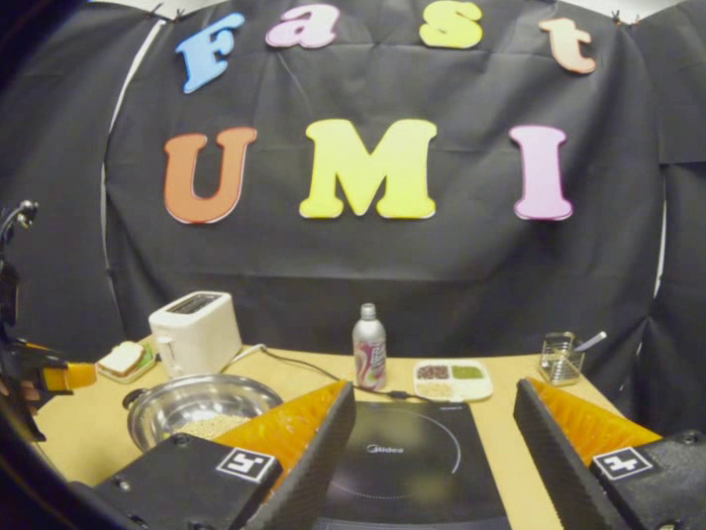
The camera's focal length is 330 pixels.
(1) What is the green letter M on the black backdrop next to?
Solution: The M is yellow, between U and I.
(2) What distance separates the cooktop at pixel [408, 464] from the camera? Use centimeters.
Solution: The cooktop at pixel [408, 464] sits about 34.0 cm away.
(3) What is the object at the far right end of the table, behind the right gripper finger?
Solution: A wire holder with a utensil in it
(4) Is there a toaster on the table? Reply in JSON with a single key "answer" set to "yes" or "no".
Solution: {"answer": "yes"}
